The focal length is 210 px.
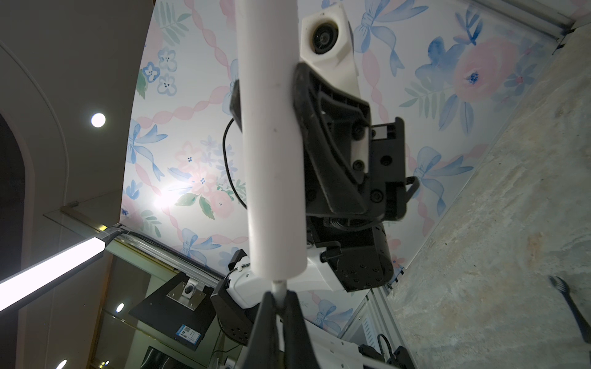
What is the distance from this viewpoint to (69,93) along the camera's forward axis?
1327 millimetres

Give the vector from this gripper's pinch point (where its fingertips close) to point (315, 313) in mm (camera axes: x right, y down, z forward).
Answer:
(118, 390, 666)

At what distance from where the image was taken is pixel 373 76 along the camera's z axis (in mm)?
554

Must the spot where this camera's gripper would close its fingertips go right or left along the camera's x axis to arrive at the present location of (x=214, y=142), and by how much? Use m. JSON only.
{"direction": "left", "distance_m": 0.209}

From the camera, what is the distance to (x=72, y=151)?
1466mm

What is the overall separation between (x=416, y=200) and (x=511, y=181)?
0.701ft

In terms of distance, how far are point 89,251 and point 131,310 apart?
210 millimetres

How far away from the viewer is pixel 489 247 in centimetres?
39.9

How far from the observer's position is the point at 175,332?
2.013ft

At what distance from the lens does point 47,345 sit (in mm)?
1899

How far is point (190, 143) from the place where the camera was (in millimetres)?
637

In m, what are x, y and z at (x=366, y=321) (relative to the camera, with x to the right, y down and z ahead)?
(0.262, 0.399, 0.644)

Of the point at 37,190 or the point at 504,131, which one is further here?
the point at 37,190

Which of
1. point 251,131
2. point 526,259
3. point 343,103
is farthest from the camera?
point 526,259

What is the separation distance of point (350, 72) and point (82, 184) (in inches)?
85.33

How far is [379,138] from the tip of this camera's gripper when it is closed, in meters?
0.113

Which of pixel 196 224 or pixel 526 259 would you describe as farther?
pixel 196 224

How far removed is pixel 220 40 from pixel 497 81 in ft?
2.380

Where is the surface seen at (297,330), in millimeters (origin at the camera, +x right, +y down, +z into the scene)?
(5, 46, 70)

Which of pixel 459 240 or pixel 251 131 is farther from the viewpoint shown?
pixel 459 240

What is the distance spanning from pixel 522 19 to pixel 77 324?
3.569m

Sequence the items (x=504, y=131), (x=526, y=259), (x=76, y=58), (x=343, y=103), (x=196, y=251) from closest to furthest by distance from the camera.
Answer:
1. (x=343, y=103)
2. (x=526, y=259)
3. (x=504, y=131)
4. (x=196, y=251)
5. (x=76, y=58)

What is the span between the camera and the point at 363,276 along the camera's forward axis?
0.230 m

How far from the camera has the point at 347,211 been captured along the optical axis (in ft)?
0.367

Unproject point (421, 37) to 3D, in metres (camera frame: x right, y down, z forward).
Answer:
(0.352, -0.348, 0.522)

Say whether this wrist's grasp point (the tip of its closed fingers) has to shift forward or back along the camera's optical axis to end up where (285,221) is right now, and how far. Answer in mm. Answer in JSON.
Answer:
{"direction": "back", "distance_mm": 17}

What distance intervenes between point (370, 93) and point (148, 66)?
0.633 m
